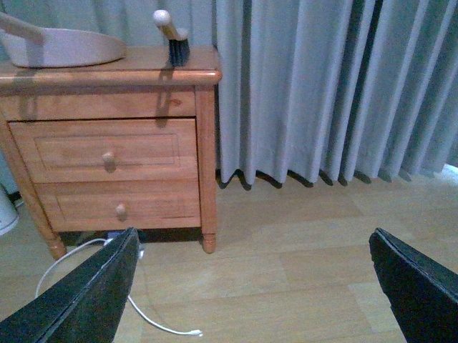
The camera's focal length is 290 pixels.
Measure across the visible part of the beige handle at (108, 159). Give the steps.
Real span ≈ 4.8 cm
Opposite edges: (107, 152), (111, 172)
Span in pixels = sqrt((111 - 107)^2 + (172 - 152)^2) = 20 px
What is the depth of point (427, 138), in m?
0.924
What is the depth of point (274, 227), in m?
0.968
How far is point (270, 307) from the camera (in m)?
0.699
